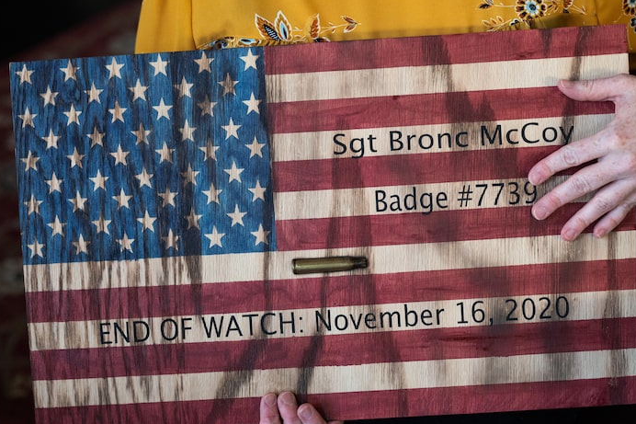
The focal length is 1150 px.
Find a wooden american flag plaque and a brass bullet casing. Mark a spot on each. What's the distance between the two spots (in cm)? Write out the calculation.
Wooden american flag plaque: pixel (318, 182), depth ≈ 94.3 cm
Brass bullet casing: pixel (328, 264), depth ≈ 94.6 cm
Offset in the image plane ≈ 6.8 cm
Depth offset = 94.6 - 94.3 = 0.3 cm
Distance = √(offset in the image plane² + depth offset²) = √(6.8² + 0.3²) = 6.8 cm
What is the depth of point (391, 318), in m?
0.959
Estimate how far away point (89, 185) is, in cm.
94.3
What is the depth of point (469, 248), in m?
0.951
